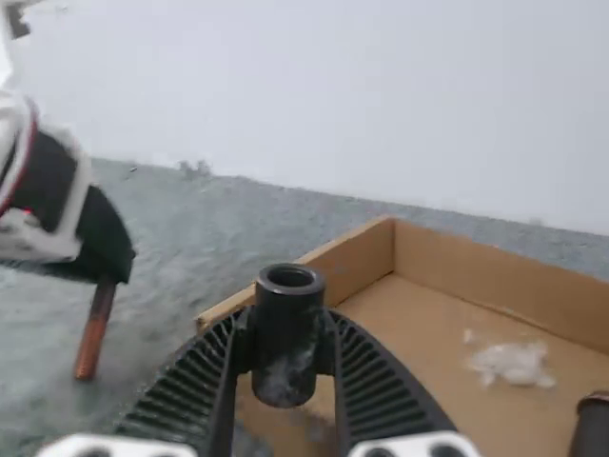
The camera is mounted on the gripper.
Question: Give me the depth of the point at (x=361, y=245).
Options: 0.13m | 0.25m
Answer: 0.25m

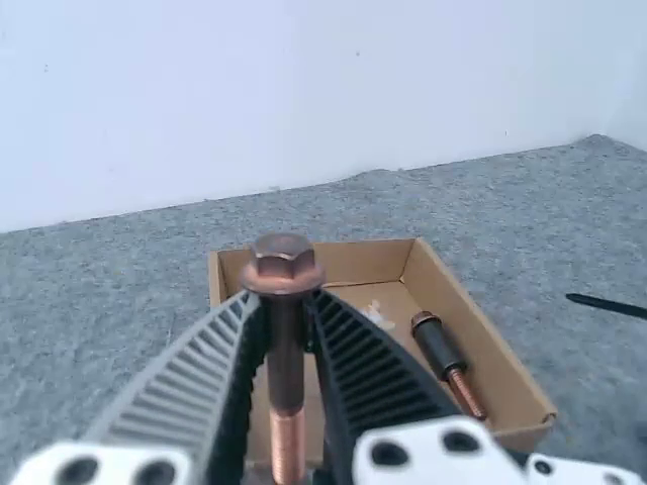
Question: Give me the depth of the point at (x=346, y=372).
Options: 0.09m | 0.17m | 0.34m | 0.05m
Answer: 0.09m

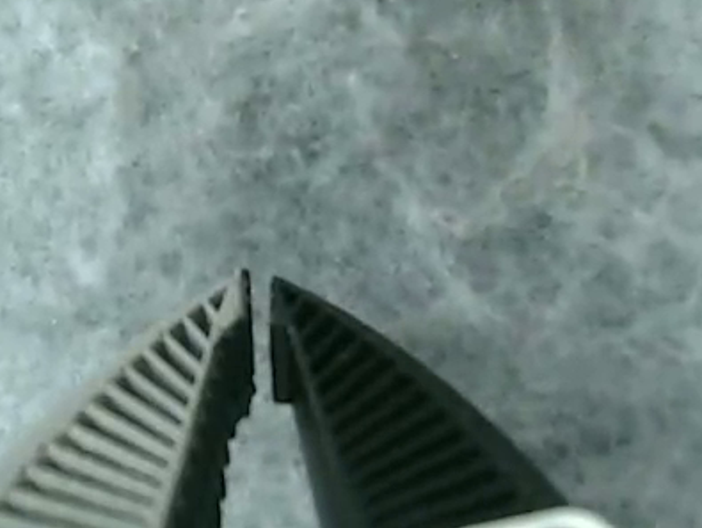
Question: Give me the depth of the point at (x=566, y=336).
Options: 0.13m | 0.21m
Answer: 0.13m

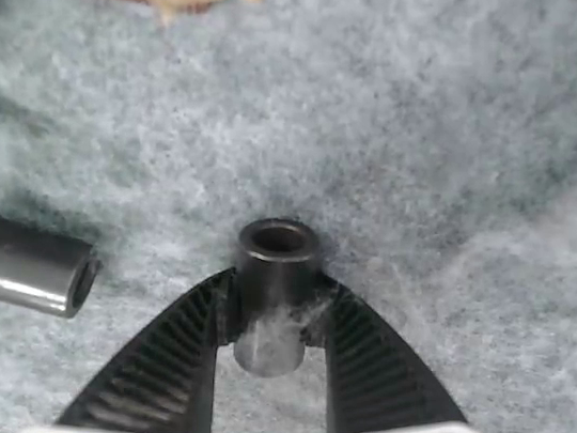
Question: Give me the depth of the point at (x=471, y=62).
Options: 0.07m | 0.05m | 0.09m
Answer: 0.09m

